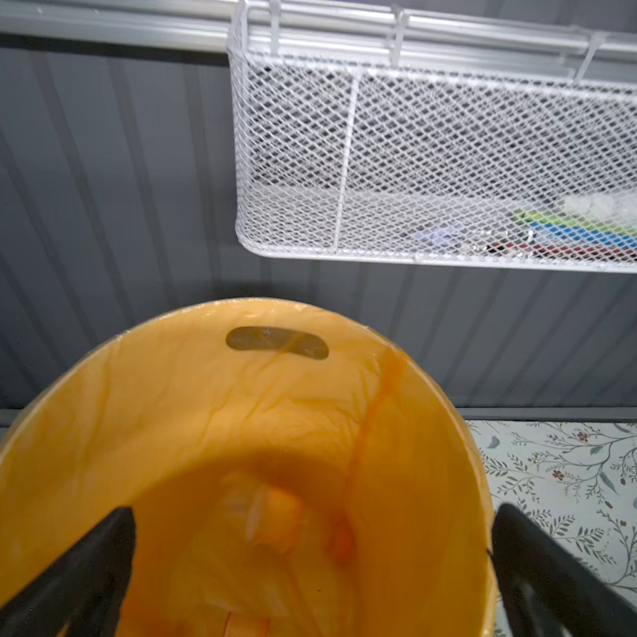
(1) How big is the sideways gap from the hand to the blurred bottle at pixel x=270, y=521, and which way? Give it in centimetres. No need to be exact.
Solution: 4 centimetres to the left
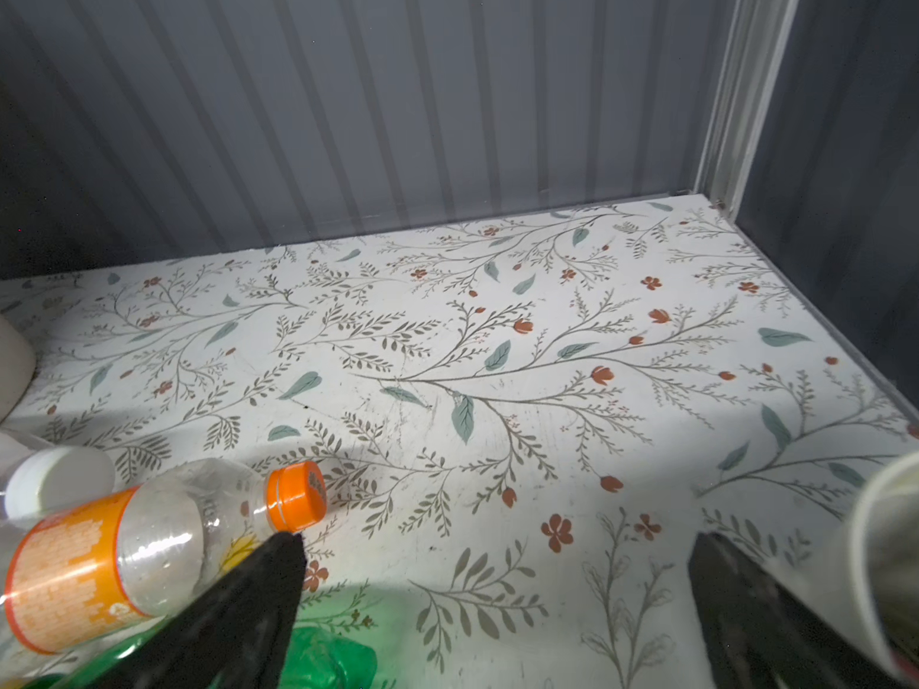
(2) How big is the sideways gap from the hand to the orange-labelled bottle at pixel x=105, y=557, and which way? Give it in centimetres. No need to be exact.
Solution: 18 centimetres to the left
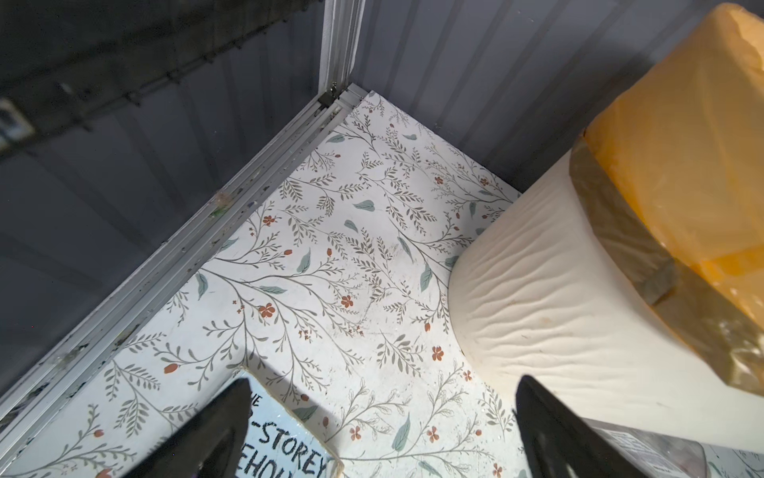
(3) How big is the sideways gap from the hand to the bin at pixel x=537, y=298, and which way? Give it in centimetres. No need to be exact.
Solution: 13 centimetres to the right
